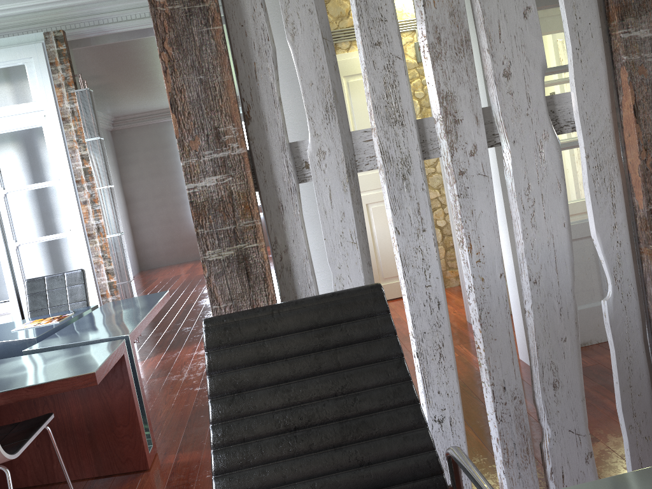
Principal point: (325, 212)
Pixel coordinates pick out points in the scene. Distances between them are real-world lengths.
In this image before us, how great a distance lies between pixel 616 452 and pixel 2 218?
450cm

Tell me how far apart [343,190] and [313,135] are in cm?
18

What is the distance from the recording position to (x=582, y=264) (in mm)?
3304

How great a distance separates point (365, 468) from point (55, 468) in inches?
90.0

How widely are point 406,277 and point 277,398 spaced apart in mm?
559

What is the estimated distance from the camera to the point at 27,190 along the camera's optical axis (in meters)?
4.89

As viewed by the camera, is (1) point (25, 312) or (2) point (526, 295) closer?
(2) point (526, 295)

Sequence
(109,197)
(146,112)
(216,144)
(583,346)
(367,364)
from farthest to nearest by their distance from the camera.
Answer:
(146,112)
(109,197)
(583,346)
(216,144)
(367,364)

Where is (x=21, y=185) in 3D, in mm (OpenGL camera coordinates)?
(-2631, 237, -4878)

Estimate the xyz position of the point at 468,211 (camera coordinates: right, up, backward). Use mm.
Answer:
(413, 4, -1636)

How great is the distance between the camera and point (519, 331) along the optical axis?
10.7 ft

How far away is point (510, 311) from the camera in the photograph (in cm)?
416

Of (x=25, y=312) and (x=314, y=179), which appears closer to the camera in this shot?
(x=314, y=179)

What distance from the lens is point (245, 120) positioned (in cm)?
156

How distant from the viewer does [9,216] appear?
4556 mm

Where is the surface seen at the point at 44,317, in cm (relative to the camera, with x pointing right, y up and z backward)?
(-193, -72, -386)

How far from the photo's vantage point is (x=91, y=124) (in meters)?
4.52

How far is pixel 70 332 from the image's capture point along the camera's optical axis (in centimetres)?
319

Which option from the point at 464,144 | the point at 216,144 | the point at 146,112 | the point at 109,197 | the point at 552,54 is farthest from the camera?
the point at 146,112

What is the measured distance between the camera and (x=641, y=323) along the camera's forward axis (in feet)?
5.61

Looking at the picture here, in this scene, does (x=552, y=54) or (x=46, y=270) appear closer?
(x=46, y=270)

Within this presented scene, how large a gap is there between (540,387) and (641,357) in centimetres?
33

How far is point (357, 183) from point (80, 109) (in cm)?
362
